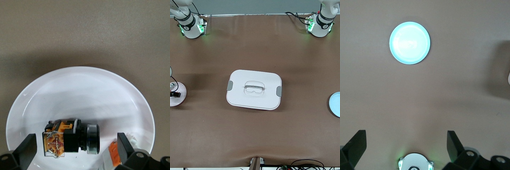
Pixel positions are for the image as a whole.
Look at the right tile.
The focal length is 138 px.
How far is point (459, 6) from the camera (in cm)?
58.2
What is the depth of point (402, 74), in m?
0.664
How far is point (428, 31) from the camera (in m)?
0.613
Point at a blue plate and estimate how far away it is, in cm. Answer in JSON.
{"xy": [409, 42], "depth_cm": 62.3}
